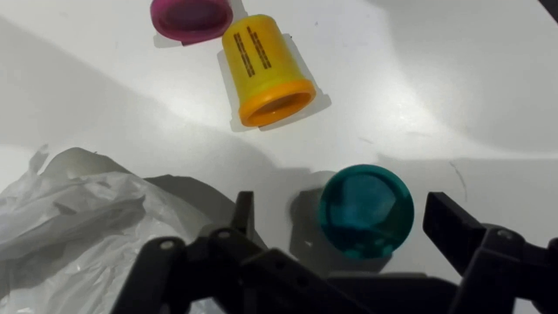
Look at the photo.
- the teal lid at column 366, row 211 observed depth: 17.7 centimetres
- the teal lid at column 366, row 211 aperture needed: 5.2 centimetres
